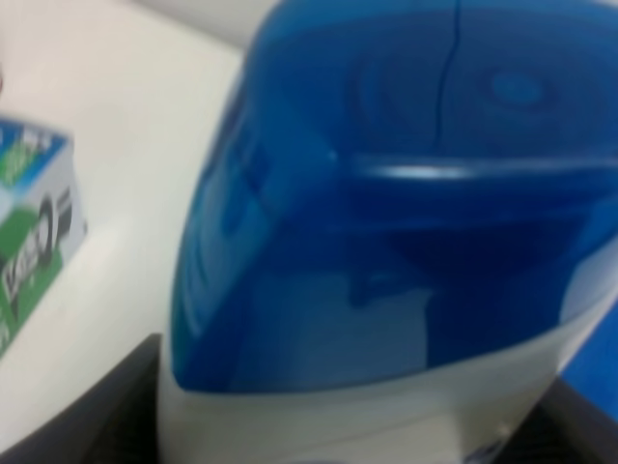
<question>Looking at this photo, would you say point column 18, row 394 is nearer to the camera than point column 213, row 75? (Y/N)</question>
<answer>Y</answer>
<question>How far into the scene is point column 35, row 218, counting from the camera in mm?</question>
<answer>The range from the camera to point column 35, row 218 is 223 mm.</answer>
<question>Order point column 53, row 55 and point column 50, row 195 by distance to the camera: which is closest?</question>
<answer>Of point column 50, row 195 and point column 53, row 55, the one nearer the lens is point column 50, row 195.</answer>
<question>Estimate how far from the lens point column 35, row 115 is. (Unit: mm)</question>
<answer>From where the picture was taken, point column 35, row 115 is about 330 mm away.</answer>
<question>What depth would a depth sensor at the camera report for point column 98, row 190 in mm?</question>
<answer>The z-distance from the camera to point column 98, row 190 is 301 mm.</answer>
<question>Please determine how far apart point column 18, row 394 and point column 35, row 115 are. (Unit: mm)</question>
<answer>Measured point to point, point column 18, row 394 and point column 35, row 115 are 173 mm apart.</answer>
